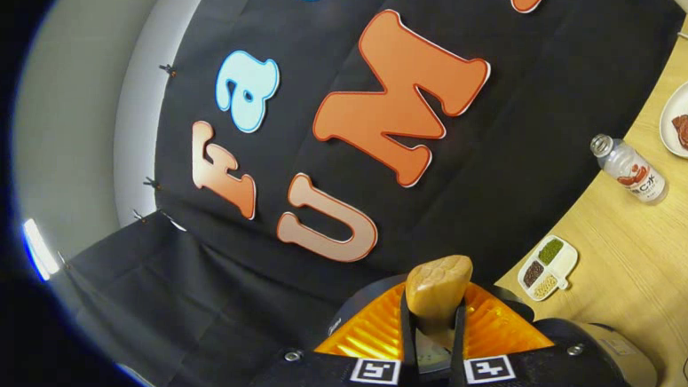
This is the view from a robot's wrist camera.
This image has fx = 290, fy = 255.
does the spot at (301, 251) sit further than 38 cm away from the lens
A. No
B. Yes
B.
Verify: the spot at (304, 313) has smaller depth from the camera than the spot at (310, 22).
A. Yes
B. No
B.
Next: the spot at (388, 51) or the spot at (336, 185), which is closer to the camera?
A. the spot at (336, 185)
B. the spot at (388, 51)
B.
Calculate the distance from the spot at (257, 272) to the spot at (310, 22).
A. 80.3 cm
B. 46.1 cm
A.
